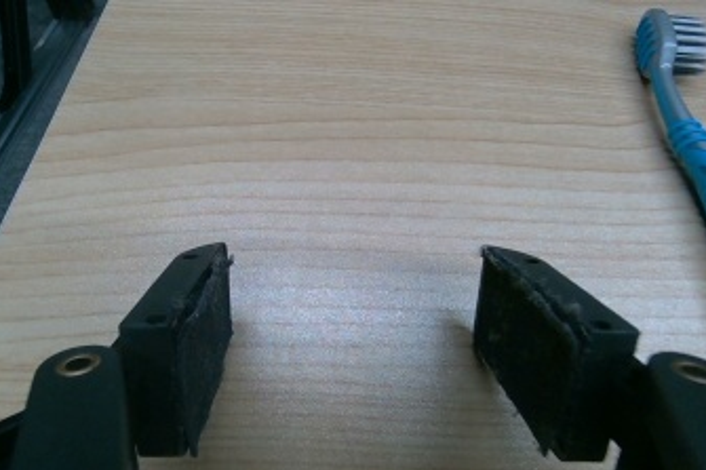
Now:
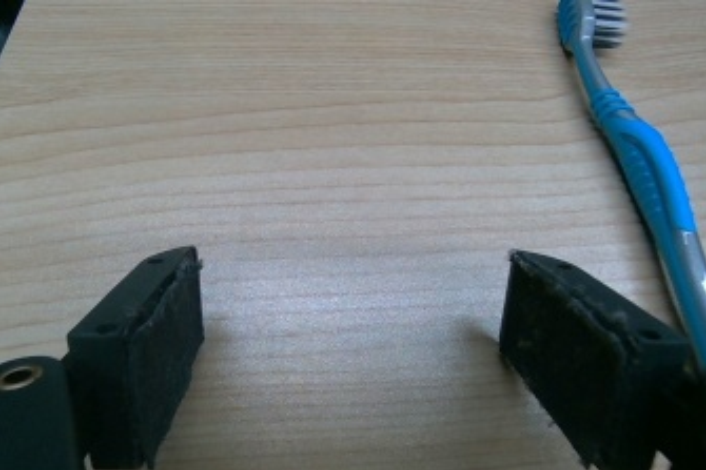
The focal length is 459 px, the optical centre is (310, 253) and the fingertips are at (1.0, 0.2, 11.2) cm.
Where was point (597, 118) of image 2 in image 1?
[674, 148]
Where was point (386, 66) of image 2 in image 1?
[457, 83]
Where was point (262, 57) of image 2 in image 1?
[333, 68]
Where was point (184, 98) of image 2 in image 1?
[256, 103]
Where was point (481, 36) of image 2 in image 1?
[554, 58]
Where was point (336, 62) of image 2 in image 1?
[406, 76]
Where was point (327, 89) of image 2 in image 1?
[397, 103]
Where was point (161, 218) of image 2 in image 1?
[230, 219]
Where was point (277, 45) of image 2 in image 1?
[348, 56]
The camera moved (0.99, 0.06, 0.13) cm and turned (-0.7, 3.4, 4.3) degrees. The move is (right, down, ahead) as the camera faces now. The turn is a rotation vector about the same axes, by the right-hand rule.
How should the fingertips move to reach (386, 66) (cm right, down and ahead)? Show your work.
In image 1: (457, 83)
Lens distortion: small
With the camera's turn undone = (457, 83) rotated by (0.7, -3.4, -4.3) degrees = (415, 70)
Parallax in x = 415 - 386 = 29 px
Pixels from centre = 415 - 310 = 105 px
Depth = (focal length * move right - pixels from centre * move ahead) / parallax = (459 * 0.99 - 105 * 0.13) / 29 = (454.41 - 13.65) / 29 = 440.76 / 29 = 15.2 cm
Right of the camera = (x - centre x) * depth / focal length = (386 - 310) * 15.2 / 459 = 2.5 cm
Down from the camera = (y - centre y) * depth / focal length = (66 - 253) * 15.2 / 459 = -6.2 cm
From the fingertips = (right, down, depth) - fingertips = (2.5, -6.2, 15.2) - (1.0, 0.2, 11.2) = (1.5, -6.4, 4.0) cm
Is that point where the fingertips would close? no
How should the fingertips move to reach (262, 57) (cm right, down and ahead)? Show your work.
In image 1: (333, 68)
Lens distortion: small
With the camera's turn undone = (333, 68) rotated by (0.7, -3.4, -4.3) degrees = (292, 61)
Parallax in x = 292 - 262 = 30 px
Pixels from centre = 292 - 310 = -18 px
Depth = (focal length * move right - pixels from centre * move ahead) / parallax = (459 * 0.99 - (-18) * 0.13) / 30 = (454.41 - (-2.34)) / 30 = 456.75 / 30 = 15.2 cm
Right of the camera = (x - centre x) * depth / focal length = (262 - 310) * 15.2 / 459 = -1.6 cm
Down from the camera = (y - centre y) * depth / focal length = (57 - 253) * 15.2 / 459 = -6.5 cm
From the fingertips = (right, down, depth) - fingertips = (-1.6, -6.5, 15.2) - (1.0, 0.2, 11.2) = (-2.6, -6.7, 4.0) cm
Is that point where the fingertips would close? no
